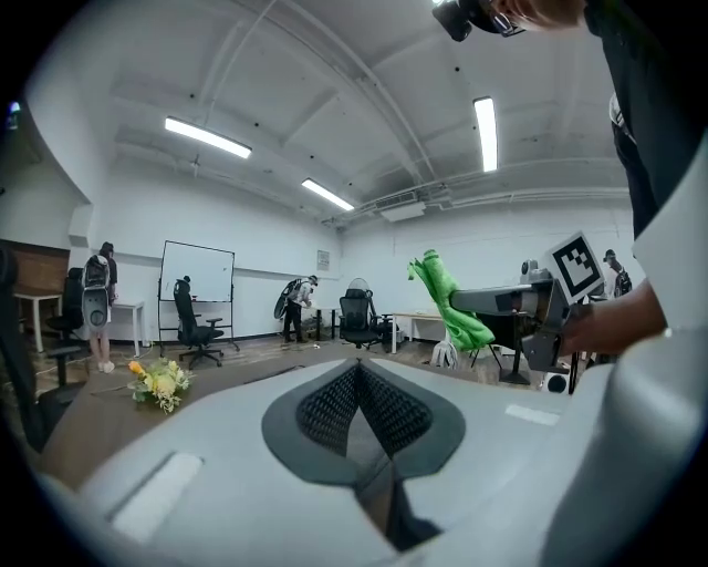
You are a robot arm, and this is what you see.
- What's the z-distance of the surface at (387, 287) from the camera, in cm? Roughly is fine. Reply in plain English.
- The z-distance from the camera to the surface at (387, 287) is 390 cm.
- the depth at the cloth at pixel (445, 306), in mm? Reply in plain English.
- The z-distance from the camera to the cloth at pixel (445, 306) is 211 mm.
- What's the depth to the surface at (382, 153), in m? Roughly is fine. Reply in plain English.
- The range from the camera to the surface at (382, 153) is 2.42 m.
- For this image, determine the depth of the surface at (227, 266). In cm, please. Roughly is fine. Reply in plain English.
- From where the picture was taken, the surface at (227, 266) is about 241 cm away.
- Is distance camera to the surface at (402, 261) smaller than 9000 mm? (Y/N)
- Y
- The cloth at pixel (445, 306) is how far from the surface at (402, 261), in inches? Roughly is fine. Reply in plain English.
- Straight-line distance, the surface at (402, 261) to the cloth at pixel (445, 306): 145 in.
